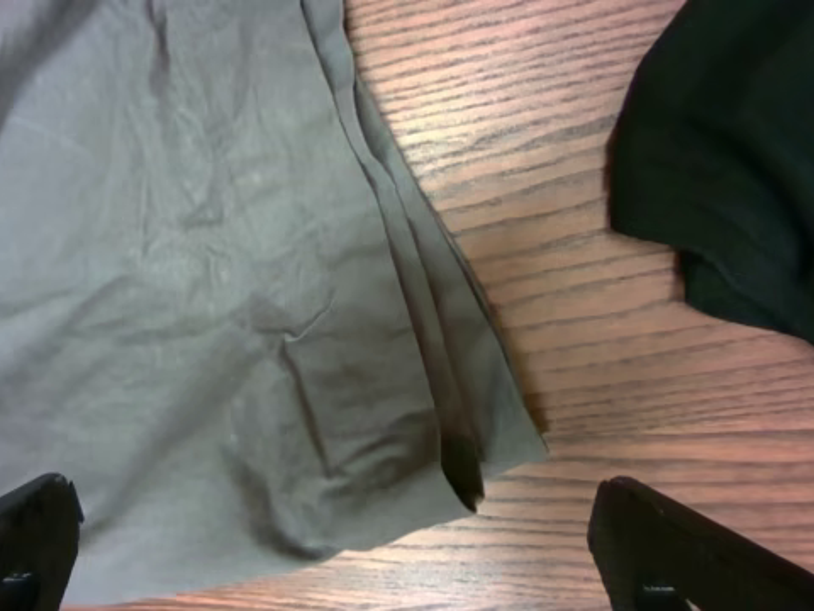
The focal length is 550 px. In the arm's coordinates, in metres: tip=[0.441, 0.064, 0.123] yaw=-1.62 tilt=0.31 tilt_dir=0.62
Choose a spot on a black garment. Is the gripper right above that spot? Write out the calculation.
Black garment: at (748, 141)
Spot straight below the gripper: (399, 332)
Offset right in the picture ≈ 0.107 m
Offset up in the picture ≈ 0.070 m
Picture right, in the arm's axes = (cos(yaw), sin(yaw)) = (cos(-1.62), sin(-1.62)) = (-0.049, -0.999)
Picture up, in the arm's axes = (-sin(yaw), cos(yaw)) = (0.999, -0.049)
Move = offset right × picture right + offset up × picture up = 0.107 × (-0.049, -0.999) + 0.070 × (0.999, -0.049) = (0.065, -0.110) m
Target = tip + move = (0.441, 0.064) + (0.065, -0.110) = (0.506, -0.046) m
Distance to move = √(0.065² + (-0.110)²) = 0.128 m
Lined up (within 0.02 m)? 0.128 ≥ 0.02, so no
